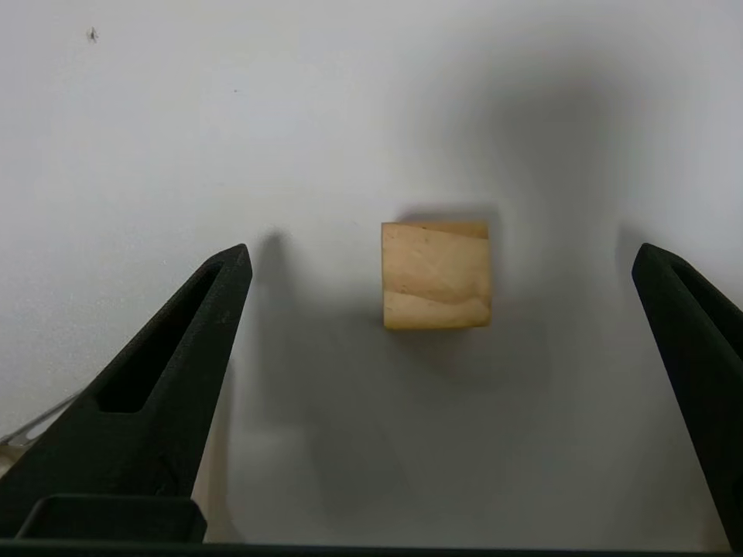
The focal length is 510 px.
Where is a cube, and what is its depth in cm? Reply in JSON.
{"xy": [436, 275], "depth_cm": 12.5}
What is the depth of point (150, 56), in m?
0.149
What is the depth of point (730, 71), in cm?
17.7
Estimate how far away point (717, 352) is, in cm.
9.1
